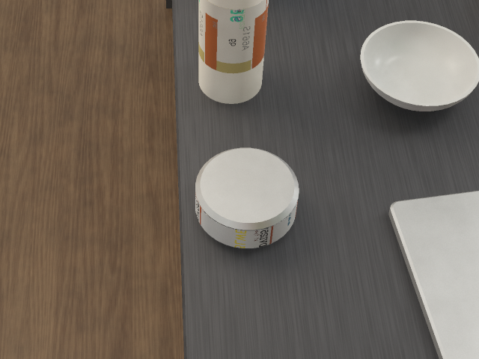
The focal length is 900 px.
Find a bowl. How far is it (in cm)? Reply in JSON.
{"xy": [419, 65], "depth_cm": 87.2}
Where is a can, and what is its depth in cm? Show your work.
Location: (246, 197)
Endpoints: (195, 198), (297, 198)
Apparent size = 297 - 195 = 102 px
Physical size: about 8.2 cm
Distance = focal length * physical size / apparent size = 900 * 8.2 / 102 = 72.4 cm
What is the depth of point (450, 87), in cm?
85.2
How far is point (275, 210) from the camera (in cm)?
72.1
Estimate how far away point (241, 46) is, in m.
0.781
